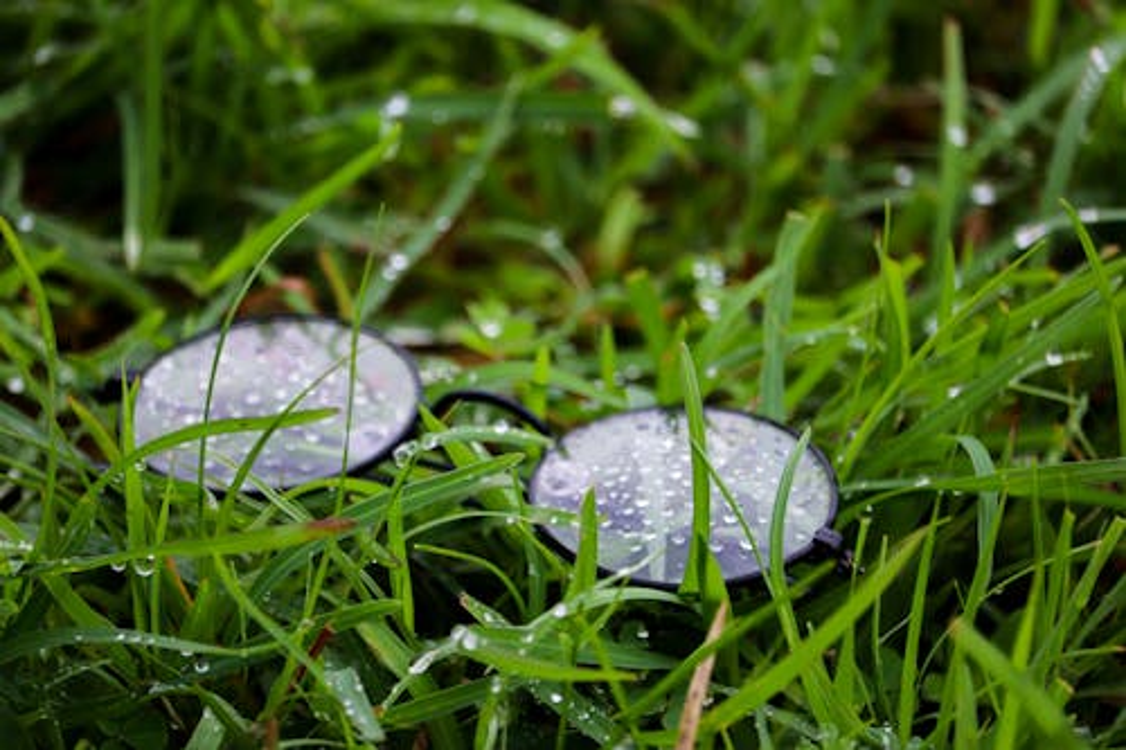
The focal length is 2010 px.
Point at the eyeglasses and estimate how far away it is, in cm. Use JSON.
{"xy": [559, 478], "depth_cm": 33.6}
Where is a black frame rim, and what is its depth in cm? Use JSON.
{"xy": [300, 318], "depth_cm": 37.9}
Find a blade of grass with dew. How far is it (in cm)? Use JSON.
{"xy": [210, 546], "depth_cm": 29.3}
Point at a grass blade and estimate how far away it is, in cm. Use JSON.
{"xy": [811, 643], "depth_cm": 28.5}
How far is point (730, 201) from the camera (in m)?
0.489
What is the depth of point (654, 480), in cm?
33.0
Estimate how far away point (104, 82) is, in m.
0.446
